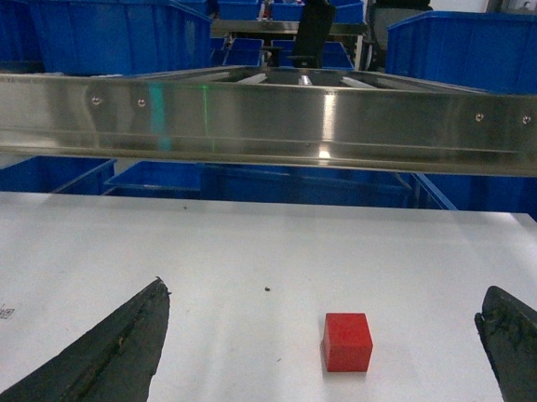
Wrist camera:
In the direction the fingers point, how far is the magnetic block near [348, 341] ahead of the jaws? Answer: About 0.133m along the axis.
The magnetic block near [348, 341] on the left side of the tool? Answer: no
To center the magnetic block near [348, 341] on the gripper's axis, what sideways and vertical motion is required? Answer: Go 0.034m right and 0.173m down.
